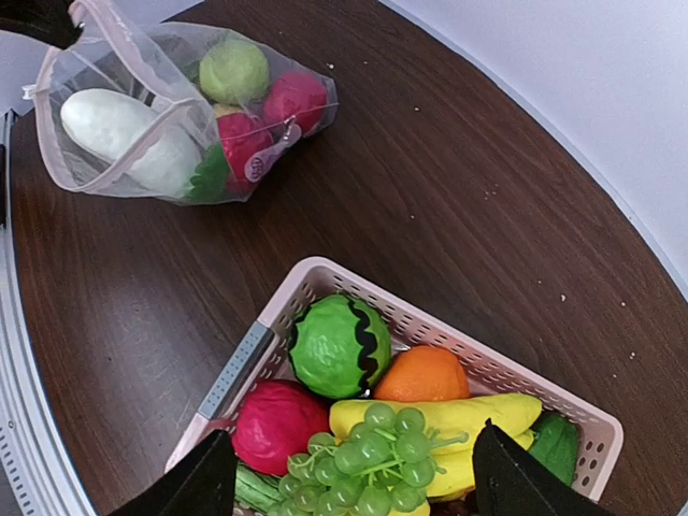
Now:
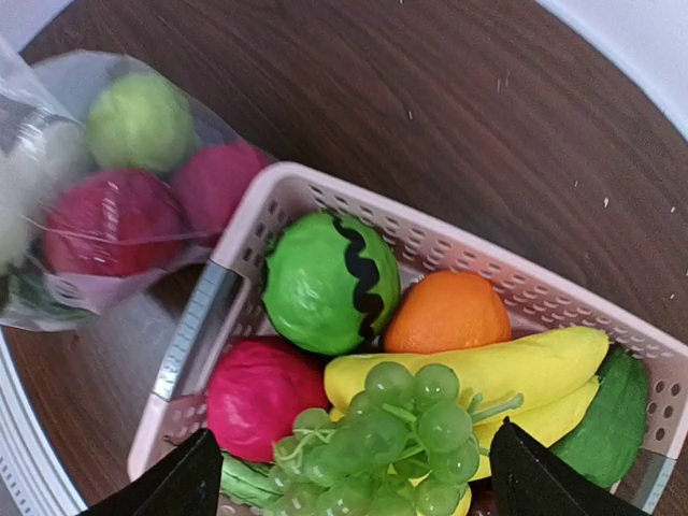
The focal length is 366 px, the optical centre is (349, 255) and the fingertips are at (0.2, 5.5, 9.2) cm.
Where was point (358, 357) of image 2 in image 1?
[355, 401]
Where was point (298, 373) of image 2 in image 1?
[310, 409]
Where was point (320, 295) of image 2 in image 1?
[335, 355]
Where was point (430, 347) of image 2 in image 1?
[407, 399]
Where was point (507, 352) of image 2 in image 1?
[460, 405]
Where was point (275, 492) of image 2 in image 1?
[278, 499]
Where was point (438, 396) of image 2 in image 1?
[410, 429]
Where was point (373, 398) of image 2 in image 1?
[368, 425]
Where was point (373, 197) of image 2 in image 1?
[379, 290]
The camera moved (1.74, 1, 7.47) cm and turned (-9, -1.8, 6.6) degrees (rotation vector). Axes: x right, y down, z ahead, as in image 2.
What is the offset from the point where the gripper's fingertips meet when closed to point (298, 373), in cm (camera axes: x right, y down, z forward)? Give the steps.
Same point in image 1: (310, 409)
Lens distortion: small
With the camera's turn undone = (310, 409) rotated by (9, 1.8, -6.6) degrees = (337, 347)
Disparity in x = 337 - 298 = 39 px
Pixels from centre = 337 - 349 = -12 px
Depth = (focal length * move right - pixels from centre * move ahead) / disparity = (366 * 1.74 - (-12) * 7.47) / 39 = (636.84 - (-89.64)) / 39 = 726.48 / 39 = 18.6 cm
Right of the camera ~ -2.7 cm
Down from the camera ~ 6.3 cm
Offset = (right, down, depth) - fingertips = (-2.7, 6.3, 18.6) - (0.2, 5.5, 9.2) = (-2.9, 0.8, 9.4) cm
If I closed now, would that point be between the fingertips? no
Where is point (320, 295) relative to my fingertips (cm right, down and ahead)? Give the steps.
Same point in image 1: (335, 355)
Lens distortion: small
With the camera's turn undone = (335, 355) rotated by (9, 1.8, -6.6) degrees = (355, 296)
Disparity in x = 355 - 320 = 35 px
Pixels from centre = 355 - 349 = 6 px
Depth = (focal length * move right - pixels from centre * move ahead) / disparity = (366 * 1.74 - 6 * 7.47) / 35 = (636.84 - 44.82) / 35 = 592.02 / 35 = 16.9 cm
Right of the camera = (x - centre x) * depth / focal length = (320 - 349) * 16.9 / 366 = -1.3 cm
Down from the camera = (y - centre y) * depth / focal length = (295 - 255) * 16.9 / 366 = 1.8 cm
Offset = (right, down, depth) - fingertips = (-1.3, 1.8, 16.9) - (0.2, 5.5, 9.2) = (-1.5, -3.7, 7.7) cm
If I closed now, would that point be between the fingertips? no
